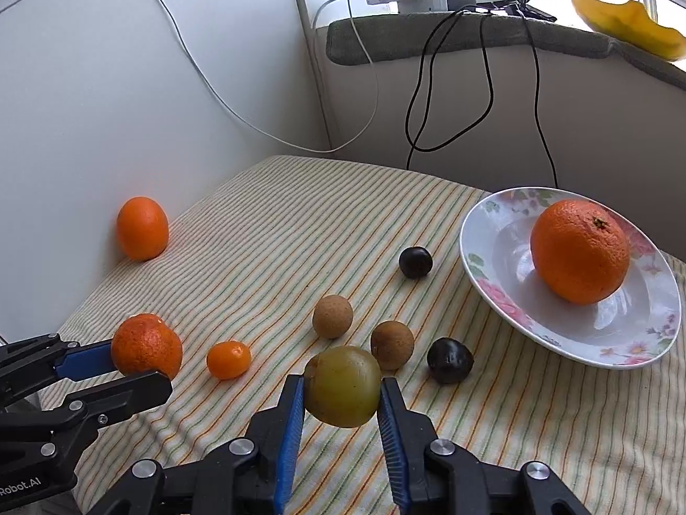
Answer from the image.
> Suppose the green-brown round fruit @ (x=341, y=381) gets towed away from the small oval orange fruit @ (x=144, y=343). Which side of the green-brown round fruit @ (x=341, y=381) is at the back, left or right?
left
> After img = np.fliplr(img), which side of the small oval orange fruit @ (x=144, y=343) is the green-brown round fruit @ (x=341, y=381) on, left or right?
left
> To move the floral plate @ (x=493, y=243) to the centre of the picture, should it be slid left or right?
left
